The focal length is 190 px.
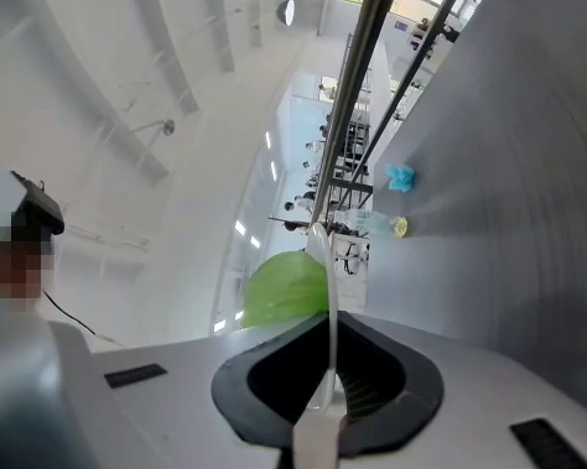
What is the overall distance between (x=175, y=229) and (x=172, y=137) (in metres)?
1.588

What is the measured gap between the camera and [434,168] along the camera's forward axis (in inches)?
14.47

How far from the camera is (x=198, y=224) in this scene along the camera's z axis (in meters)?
2.831

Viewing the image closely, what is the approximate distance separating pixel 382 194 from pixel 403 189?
0.198 meters

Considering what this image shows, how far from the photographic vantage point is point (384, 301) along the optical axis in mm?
552

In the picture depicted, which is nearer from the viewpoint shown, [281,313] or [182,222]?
[281,313]

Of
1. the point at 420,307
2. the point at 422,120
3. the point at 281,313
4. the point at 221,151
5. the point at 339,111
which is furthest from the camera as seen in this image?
the point at 221,151

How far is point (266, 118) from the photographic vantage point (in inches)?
133.13

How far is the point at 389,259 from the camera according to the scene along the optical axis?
568 millimetres

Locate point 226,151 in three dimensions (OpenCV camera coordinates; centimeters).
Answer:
(-123.8, -144.3, 314.3)

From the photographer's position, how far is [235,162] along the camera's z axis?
3124 mm

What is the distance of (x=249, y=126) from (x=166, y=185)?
1809 millimetres

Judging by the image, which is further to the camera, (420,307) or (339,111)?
(339,111)

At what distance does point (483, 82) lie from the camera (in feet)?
0.585

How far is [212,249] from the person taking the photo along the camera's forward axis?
278.1 centimetres

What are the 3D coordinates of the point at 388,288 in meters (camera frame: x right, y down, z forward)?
(0.299, 0.182, 0.539)

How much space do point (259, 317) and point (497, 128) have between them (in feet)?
1.427

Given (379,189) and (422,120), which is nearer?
(422,120)

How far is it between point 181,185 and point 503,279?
3.607 meters

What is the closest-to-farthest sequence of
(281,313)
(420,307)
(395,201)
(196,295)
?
(281,313) → (420,307) → (395,201) → (196,295)

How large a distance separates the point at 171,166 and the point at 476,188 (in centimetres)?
378.1

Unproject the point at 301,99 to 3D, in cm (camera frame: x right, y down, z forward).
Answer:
(8.2, -365.9, 439.1)

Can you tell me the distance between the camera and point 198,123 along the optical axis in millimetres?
3174
